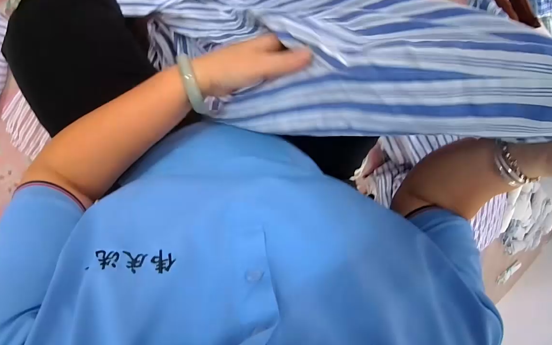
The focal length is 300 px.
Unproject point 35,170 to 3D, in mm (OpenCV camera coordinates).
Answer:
(-230, 6, 217)

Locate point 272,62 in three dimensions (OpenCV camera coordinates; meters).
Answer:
(-0.001, -0.105, 0.270)

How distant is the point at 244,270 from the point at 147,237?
0.071 meters

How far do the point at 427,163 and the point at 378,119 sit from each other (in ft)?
0.456

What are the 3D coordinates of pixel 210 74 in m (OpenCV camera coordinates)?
(-0.064, -0.098, 0.279)

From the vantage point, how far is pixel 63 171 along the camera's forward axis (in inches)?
9.41

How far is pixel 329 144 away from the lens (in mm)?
452

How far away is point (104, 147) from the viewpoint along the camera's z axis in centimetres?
25.6

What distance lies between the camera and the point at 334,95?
25.9 centimetres

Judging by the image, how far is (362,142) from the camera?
0.460 metres

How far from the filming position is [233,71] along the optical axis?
0.900ft

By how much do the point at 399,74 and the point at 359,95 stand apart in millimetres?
44

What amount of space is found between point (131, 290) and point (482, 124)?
0.245m

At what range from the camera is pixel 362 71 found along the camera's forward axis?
0.220 m

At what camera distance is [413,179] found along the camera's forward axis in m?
0.344

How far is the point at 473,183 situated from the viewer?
0.840 feet
